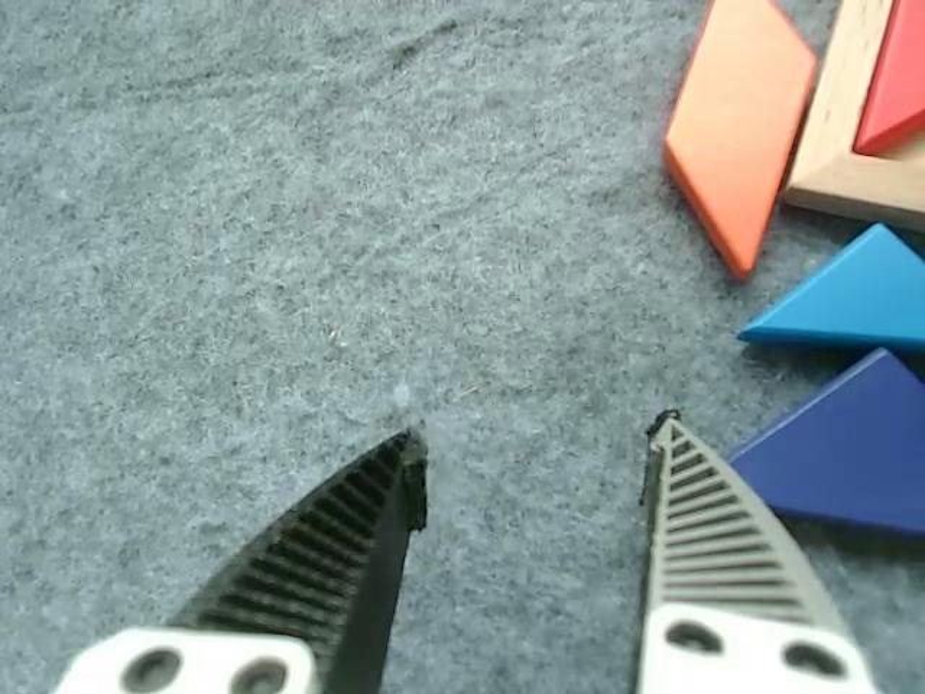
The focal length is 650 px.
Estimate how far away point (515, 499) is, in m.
0.15
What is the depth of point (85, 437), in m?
0.18
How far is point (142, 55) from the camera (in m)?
0.20
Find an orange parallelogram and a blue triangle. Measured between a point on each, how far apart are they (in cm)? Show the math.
Orange parallelogram: at (746, 86), depth ≈ 14.0 cm
Blue triangle: at (865, 297), depth ≈ 12.7 cm
Gap in the image plane ≈ 4.9 cm
Depth gap = 14.0 − 12.7 = 1.3 cm
Distance = √(gap in the image plane² + depth gap²) = √(4.9² + 1.3²) = 5.1 cm
